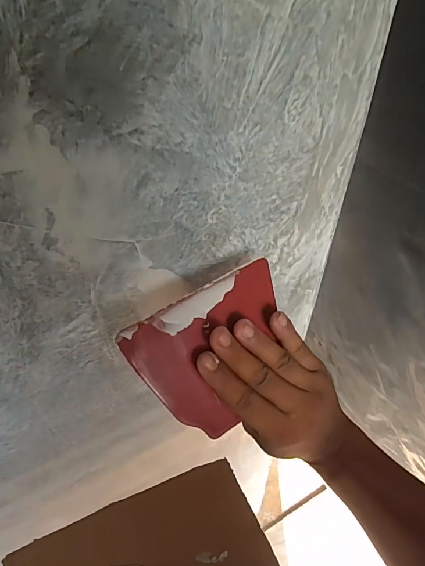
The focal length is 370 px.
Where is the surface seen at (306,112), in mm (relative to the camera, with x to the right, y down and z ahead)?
(58, -102, 260)

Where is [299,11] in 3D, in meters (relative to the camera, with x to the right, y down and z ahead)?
(0.044, -0.135, 0.222)

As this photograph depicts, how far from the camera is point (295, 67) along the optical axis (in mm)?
239

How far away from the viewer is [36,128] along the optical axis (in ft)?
0.61

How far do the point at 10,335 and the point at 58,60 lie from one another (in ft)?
0.51

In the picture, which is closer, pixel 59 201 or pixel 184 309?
pixel 59 201

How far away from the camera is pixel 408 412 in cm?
56.2

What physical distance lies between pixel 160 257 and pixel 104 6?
13.0cm

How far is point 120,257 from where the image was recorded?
24.6 cm

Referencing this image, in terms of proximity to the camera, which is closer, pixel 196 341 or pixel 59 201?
pixel 59 201

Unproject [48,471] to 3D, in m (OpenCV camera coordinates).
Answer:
(-0.164, 0.189, 0.333)

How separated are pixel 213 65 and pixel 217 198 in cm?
7.2

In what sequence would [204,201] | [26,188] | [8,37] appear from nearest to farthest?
[8,37], [26,188], [204,201]

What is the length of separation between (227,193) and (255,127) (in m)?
0.04

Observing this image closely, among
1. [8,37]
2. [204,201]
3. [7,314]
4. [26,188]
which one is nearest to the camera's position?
[8,37]

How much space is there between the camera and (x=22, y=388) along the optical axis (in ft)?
0.86

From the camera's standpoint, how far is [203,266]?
289 mm

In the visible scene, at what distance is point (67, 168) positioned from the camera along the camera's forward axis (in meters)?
0.20

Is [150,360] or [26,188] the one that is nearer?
[26,188]

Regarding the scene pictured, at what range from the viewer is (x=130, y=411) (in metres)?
0.35

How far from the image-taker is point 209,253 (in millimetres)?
284

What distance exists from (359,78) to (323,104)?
0.03 m

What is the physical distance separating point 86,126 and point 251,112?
3.79 inches
